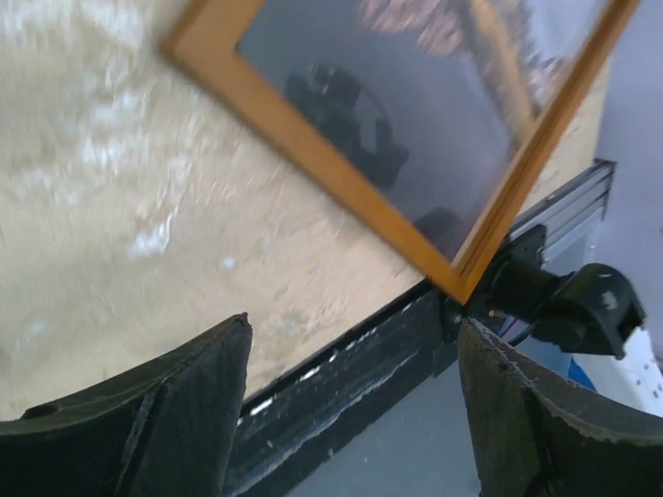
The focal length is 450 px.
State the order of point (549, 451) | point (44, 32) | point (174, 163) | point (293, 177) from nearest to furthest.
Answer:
point (549, 451) < point (44, 32) < point (174, 163) < point (293, 177)

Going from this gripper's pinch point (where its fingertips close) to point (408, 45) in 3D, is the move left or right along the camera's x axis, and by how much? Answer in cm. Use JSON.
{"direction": "right", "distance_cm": 4.4}

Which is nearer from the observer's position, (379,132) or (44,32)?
(44,32)

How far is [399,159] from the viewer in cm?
32.9

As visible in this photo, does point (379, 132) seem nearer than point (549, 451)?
No

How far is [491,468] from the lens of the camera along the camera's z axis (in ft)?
0.331

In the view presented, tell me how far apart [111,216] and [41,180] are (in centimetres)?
3.2

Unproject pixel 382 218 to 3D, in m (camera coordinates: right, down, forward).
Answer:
(0.038, -0.022, 0.327)

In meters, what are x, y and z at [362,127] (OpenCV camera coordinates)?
(0.021, -0.080, 0.297)

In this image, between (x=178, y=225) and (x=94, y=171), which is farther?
(x=178, y=225)

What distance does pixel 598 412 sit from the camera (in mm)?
69

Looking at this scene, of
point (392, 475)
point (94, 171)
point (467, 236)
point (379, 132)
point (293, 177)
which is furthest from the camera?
point (392, 475)

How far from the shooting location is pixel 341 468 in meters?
0.435

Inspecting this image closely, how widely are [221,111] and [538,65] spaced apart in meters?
0.317

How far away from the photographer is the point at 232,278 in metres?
0.281

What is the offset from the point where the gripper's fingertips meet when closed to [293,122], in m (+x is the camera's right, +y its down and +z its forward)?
(-0.028, -0.094, 0.098)

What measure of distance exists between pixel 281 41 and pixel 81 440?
223 millimetres

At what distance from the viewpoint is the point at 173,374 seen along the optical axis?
0.095 metres

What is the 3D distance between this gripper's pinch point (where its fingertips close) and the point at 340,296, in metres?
0.201

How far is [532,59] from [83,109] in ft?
1.204

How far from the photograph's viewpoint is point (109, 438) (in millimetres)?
71

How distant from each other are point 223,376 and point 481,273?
35.4cm

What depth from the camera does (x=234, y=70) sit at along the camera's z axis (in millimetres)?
217

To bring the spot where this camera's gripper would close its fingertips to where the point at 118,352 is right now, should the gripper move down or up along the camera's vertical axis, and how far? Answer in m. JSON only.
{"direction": "down", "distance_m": 0.031}

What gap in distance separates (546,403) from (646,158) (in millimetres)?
664

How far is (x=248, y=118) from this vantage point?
0.766 feet

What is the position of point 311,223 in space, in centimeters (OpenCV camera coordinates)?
(-1.3, -1.7, 30.5)
